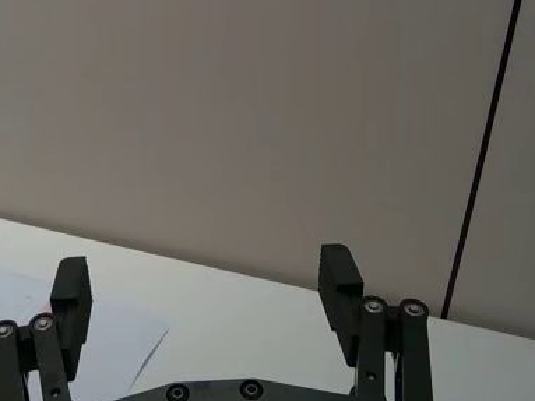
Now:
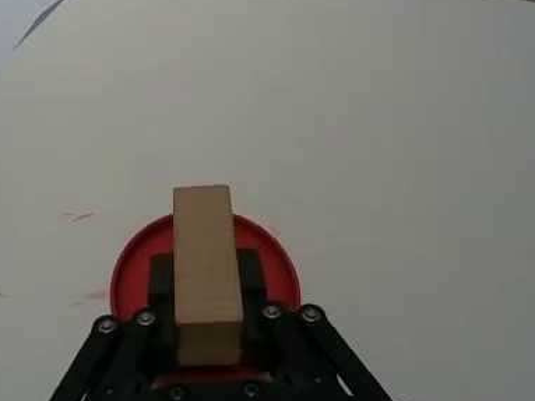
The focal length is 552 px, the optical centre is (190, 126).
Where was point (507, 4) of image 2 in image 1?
[515, 343]
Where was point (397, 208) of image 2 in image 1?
out of view
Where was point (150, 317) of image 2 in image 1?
out of view
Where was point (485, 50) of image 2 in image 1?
[504, 391]
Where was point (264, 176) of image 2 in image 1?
out of view
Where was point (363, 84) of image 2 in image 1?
out of view
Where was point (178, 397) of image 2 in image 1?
on the gripper
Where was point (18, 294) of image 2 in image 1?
out of view
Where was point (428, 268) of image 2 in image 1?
out of view
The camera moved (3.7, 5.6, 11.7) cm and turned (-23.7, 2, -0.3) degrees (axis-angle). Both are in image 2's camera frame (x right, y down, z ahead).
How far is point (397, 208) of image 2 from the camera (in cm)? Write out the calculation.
In image 1: out of view, so can't triangulate
Estimated depth ≈ 22.5 cm
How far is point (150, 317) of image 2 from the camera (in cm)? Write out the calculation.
In image 1: out of view, so can't triangulate
Estimated depth ≈ 15.0 cm
